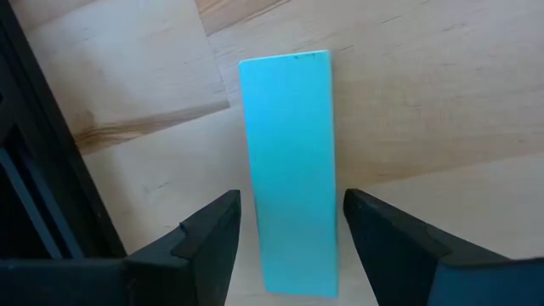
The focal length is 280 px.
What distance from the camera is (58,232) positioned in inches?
5.34

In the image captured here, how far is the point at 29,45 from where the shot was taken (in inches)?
4.74

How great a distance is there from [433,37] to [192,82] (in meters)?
0.086

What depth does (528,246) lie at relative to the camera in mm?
101

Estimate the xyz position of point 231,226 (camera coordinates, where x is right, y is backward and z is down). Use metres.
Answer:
(-0.013, -0.086, 0.022)

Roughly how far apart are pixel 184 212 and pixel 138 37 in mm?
76

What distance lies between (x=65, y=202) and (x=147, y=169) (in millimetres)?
45

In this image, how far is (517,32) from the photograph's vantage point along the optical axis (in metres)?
0.083

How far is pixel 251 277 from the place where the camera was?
13.2 centimetres

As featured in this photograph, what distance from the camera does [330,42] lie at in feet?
0.309

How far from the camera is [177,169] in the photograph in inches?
4.78

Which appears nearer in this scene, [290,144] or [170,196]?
[290,144]

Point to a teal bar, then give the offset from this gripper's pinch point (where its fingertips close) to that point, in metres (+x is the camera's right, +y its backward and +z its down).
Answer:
(287,161), offset (-0.006, 0.019, -0.017)

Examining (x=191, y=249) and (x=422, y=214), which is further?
(x=422, y=214)

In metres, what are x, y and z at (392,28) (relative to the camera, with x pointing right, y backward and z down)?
(0.039, -0.089, -0.041)

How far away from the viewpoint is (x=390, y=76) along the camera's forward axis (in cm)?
9.4

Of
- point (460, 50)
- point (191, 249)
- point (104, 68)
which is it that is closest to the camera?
point (191, 249)

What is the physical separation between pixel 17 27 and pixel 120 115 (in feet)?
0.188
